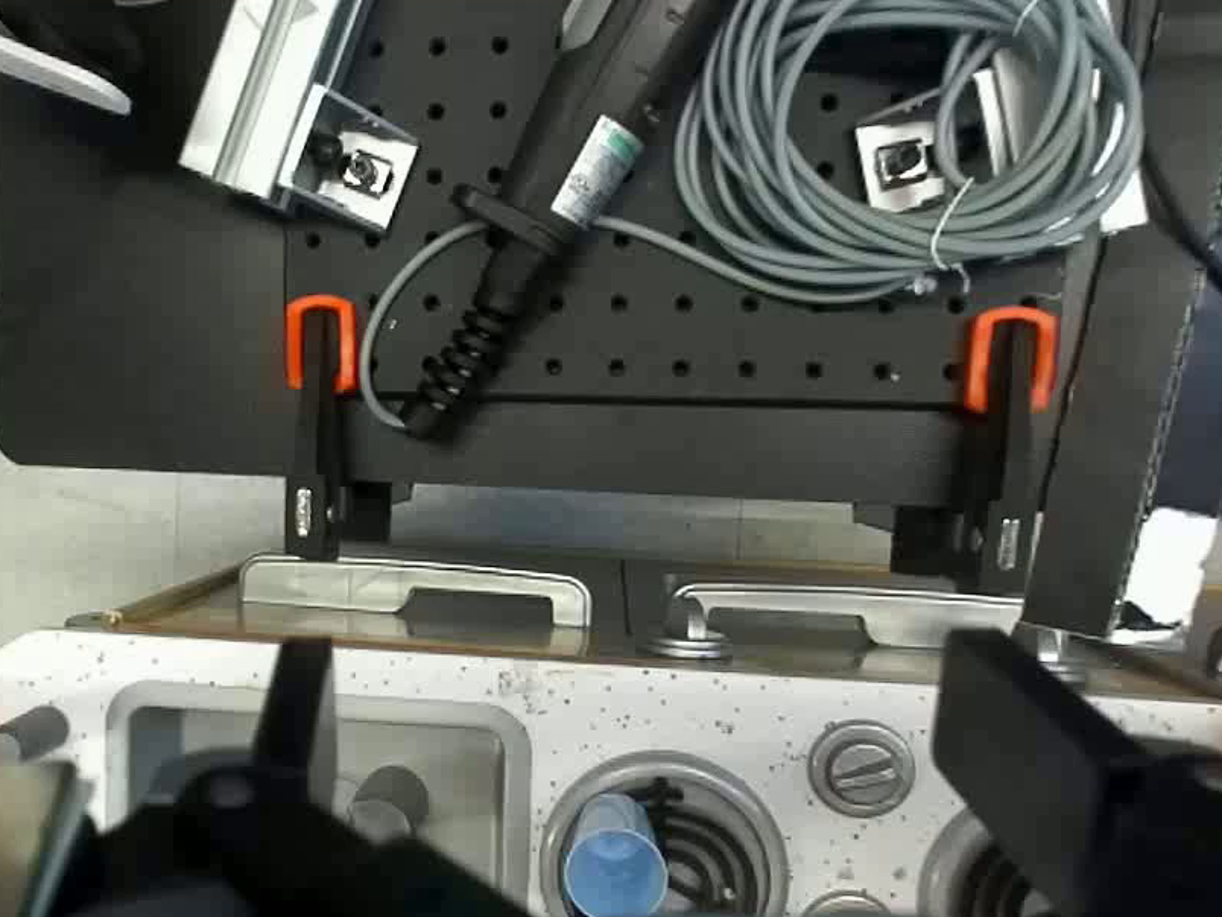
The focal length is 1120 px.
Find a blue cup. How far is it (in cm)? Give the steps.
Pixel: (611, 869)
Edge pixels: (566, 858), (663, 858)
Size in pixels = 663 − 566 = 97 px
Physical size ≈ 4.8 cm
Distance from the camera = focal length × physical size ÷ size in pixels = 1120 × 4.8 ÷ 97 = 55.4 cm
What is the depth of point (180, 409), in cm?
50.0
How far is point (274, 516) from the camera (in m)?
1.202
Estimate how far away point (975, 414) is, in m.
0.443
